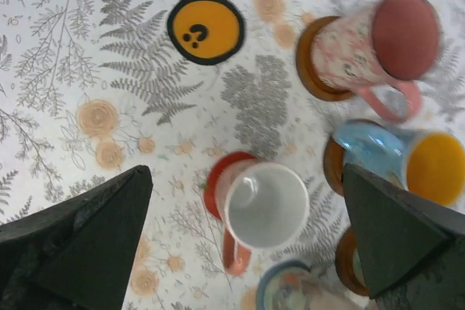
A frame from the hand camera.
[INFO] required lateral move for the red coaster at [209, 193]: Left
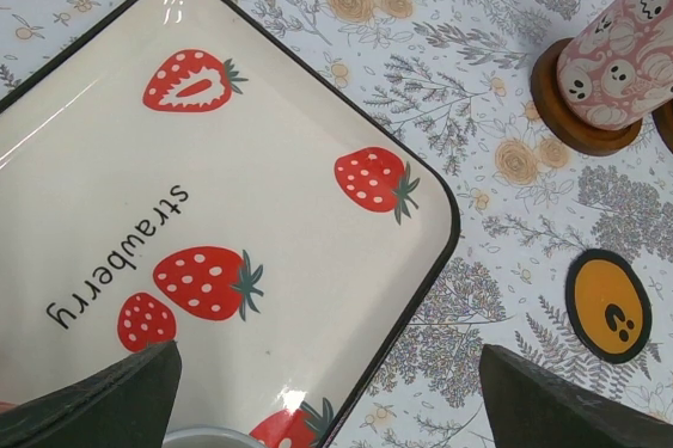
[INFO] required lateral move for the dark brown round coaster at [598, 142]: Right
